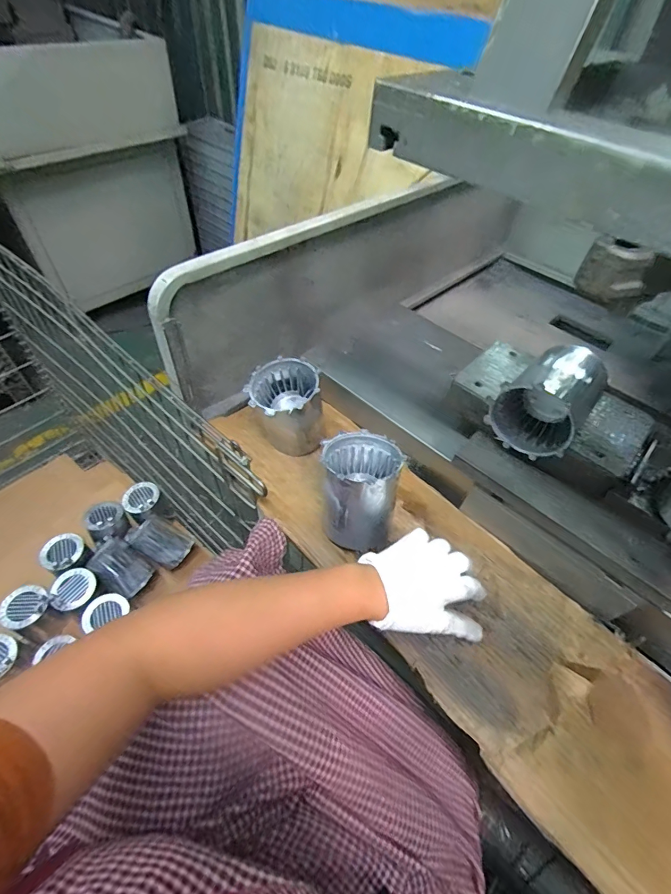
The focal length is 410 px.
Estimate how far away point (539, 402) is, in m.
0.444
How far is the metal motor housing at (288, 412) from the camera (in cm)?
58.4
